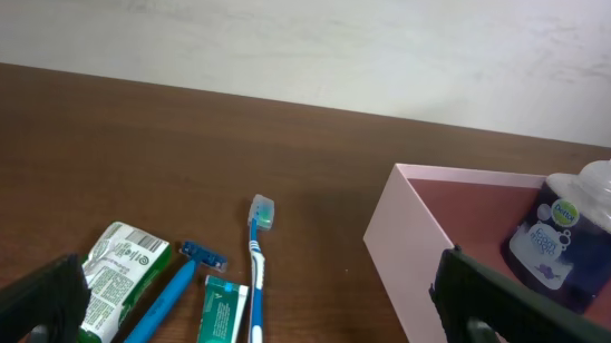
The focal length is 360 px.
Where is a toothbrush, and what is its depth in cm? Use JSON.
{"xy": [261, 211], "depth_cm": 35.6}
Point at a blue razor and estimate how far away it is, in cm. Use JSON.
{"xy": [202, 255], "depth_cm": 30.0}
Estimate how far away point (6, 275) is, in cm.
26.5
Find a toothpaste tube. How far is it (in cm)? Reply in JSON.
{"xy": [226, 294], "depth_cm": 27.1}
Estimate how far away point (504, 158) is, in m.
0.583
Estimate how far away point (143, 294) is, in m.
0.270
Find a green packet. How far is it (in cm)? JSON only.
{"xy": [127, 257], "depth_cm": 25.8}
